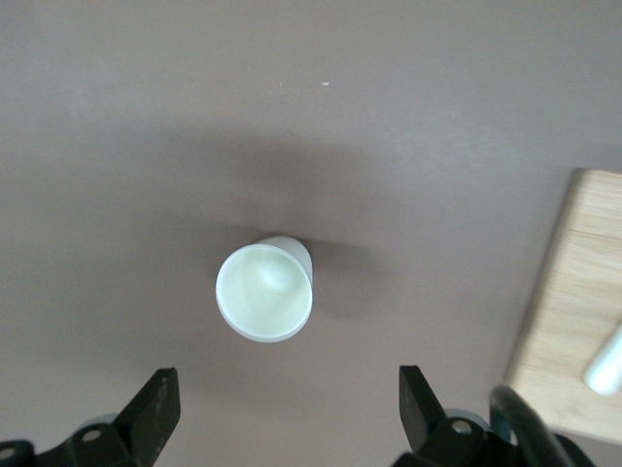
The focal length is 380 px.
Q: Point column 485, row 189 or point column 62, row 383, farther from camera? Tell me briefly.
A: point column 62, row 383
Q: Next, the distance between point column 392, row 114 and point column 120, row 303. Tell me briefly.
A: Straight line: 0.329 metres.
Q: Guess how far point column 445, row 46 is from the lens. Tell me briefly.
A: About 0.307 metres from the camera.
Q: Does point column 383, row 68 or point column 120, row 303 sit farther from the camera? Answer in a sentence.
A: My answer is point column 120, row 303.
Q: Tell me how far into the scene point column 392, row 114 sits, measured from the camera. Tell me briefly.
A: Approximately 0.323 metres.
Q: So how far away from us is point column 428, row 282 in this picture? Tell me briefly.
A: 0.350 metres, roughly.
Q: How much is the distance from point column 428, row 282 to point column 445, row 46? Tell me briefly.
A: 0.204 metres
